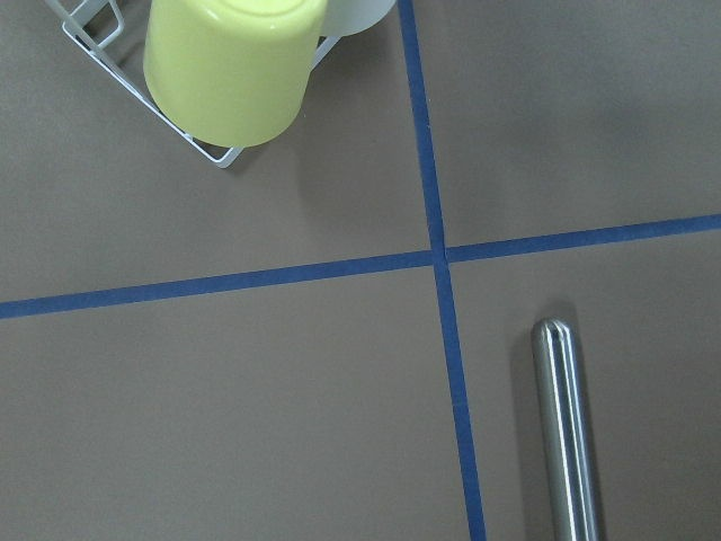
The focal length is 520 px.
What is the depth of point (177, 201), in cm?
32.8
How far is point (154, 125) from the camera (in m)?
0.331
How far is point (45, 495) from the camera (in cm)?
31.5
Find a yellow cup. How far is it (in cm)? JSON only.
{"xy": [227, 67], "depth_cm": 19.7}
